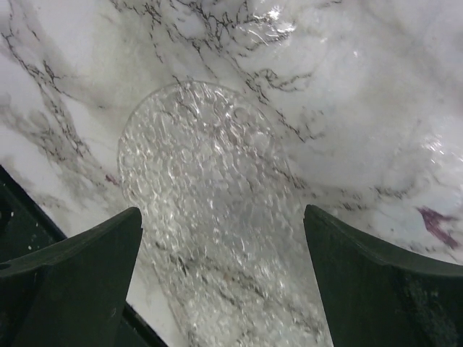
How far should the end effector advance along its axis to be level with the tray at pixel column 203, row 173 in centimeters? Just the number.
3.6
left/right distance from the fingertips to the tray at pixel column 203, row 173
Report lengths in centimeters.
1.3 to the left
